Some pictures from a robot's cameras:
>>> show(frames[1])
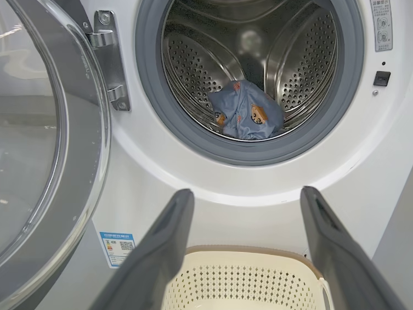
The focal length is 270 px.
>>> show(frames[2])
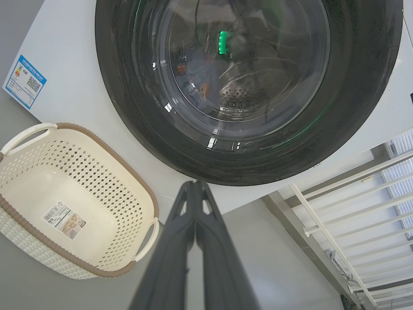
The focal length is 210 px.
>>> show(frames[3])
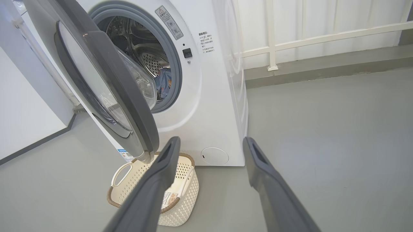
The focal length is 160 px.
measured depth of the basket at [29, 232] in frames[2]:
271 mm.
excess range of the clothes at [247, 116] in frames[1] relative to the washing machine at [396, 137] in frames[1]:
185 mm.
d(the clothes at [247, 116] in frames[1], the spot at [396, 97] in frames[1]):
285 mm.
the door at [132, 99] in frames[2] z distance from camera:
385 mm.
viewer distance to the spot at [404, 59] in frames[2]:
315 mm.
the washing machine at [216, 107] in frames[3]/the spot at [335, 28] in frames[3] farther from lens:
The spot at [335, 28] in frames[3].
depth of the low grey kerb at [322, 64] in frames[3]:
1043 mm.
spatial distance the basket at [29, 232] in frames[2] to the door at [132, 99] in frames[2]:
256 mm.
